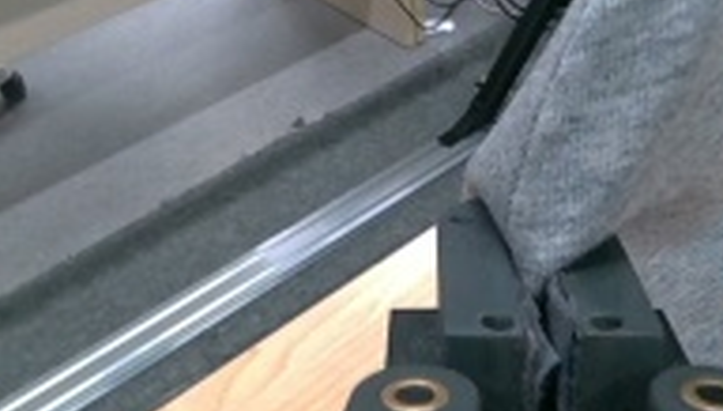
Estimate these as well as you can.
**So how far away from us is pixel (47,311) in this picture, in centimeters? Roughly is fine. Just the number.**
132

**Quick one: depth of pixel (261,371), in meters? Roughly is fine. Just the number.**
0.45

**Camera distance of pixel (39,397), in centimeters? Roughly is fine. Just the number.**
120

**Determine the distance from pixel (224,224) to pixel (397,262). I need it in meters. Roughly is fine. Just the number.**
0.96

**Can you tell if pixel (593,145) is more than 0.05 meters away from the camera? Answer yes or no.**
yes

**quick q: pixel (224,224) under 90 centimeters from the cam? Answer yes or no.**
no

